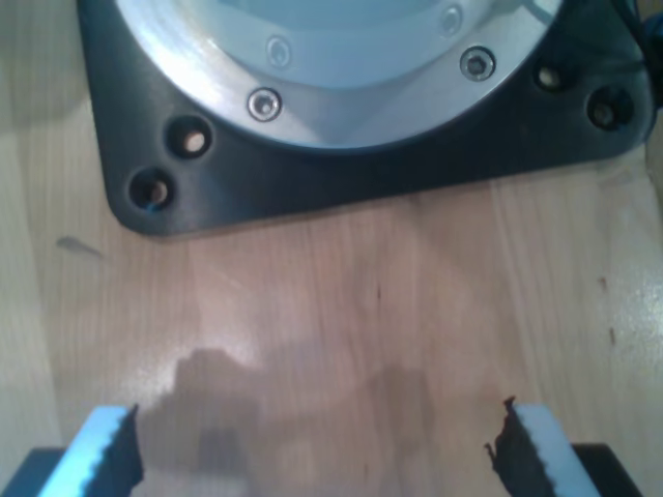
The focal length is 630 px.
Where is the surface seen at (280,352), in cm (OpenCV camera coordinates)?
(-1.4, 2.7, 17.3)

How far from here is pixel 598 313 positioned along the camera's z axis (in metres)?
0.173

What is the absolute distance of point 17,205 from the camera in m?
0.177

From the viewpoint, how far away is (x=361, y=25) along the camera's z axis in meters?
0.102

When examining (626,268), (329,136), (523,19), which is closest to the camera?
(523,19)

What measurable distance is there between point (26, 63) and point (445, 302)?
5.30 inches

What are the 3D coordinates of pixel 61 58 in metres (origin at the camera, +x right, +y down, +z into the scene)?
(-0.076, -0.054, 0.178)

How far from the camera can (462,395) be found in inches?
6.78

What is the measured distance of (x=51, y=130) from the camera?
177mm

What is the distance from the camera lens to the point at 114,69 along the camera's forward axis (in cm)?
17.2

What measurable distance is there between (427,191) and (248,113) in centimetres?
5.4

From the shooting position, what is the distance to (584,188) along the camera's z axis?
174 mm

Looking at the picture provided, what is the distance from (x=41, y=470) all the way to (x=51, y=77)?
0.377 ft

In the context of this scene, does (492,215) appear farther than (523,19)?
Yes

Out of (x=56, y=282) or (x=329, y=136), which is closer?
(x=329, y=136)

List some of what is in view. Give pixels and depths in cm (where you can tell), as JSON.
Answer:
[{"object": "black base plate", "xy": [310, 176]}, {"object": "smooth wooden desk", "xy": [343, 312], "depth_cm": 17.4}]

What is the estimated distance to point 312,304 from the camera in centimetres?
17.4

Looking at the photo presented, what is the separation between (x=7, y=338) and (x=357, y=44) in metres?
0.129
